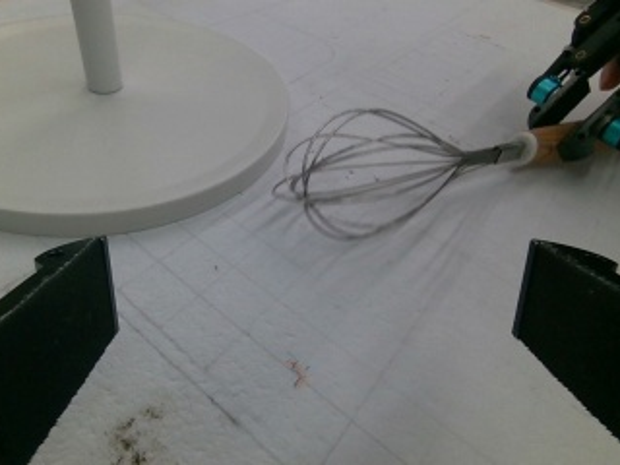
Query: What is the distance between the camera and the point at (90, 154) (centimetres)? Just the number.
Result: 18.8
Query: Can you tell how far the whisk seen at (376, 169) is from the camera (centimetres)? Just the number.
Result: 23.7
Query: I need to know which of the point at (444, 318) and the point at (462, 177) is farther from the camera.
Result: point at (462, 177)
